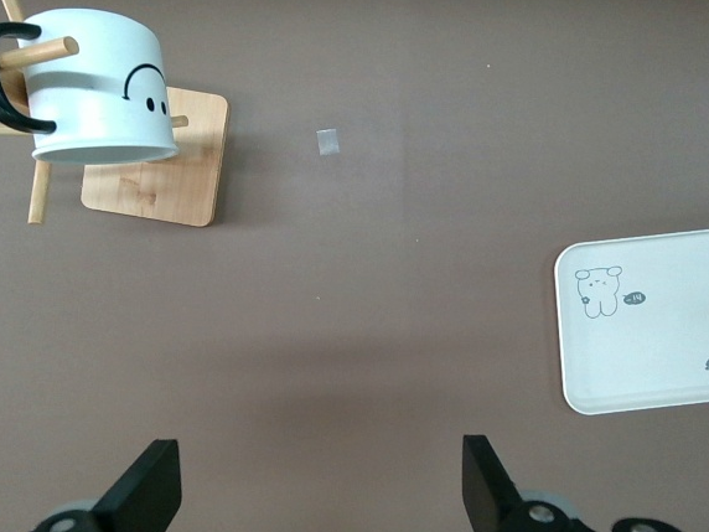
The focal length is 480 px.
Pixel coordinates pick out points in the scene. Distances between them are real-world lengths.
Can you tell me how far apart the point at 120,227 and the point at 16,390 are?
0.814 ft

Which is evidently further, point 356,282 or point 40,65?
point 356,282

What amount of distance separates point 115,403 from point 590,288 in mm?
617

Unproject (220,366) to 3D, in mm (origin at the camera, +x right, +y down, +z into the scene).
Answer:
(-170, 127, 604)

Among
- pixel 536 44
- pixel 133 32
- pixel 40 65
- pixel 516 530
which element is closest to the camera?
pixel 516 530

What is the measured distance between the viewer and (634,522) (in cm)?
10.0

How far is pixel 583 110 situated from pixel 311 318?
422 millimetres

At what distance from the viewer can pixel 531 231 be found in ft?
1.959

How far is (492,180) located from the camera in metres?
0.593

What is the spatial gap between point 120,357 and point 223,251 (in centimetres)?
18.9

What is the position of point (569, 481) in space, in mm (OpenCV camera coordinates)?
(279, 280, 617)

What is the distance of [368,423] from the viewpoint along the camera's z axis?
2.003ft

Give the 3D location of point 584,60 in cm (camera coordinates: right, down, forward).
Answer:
(28.2, -25.2, 58.5)

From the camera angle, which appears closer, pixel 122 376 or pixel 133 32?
pixel 133 32

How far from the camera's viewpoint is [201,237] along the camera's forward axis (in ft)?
1.949

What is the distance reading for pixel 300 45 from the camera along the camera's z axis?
22.84 inches

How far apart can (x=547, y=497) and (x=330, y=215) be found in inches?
18.11

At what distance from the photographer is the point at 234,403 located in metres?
0.607

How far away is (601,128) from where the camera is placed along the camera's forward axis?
1.936ft

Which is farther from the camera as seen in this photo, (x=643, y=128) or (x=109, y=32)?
(x=643, y=128)

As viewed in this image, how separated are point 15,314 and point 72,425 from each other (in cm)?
15.8

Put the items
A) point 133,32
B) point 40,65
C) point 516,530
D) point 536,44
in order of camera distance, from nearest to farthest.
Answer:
point 516,530, point 40,65, point 133,32, point 536,44

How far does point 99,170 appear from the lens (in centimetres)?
57.7
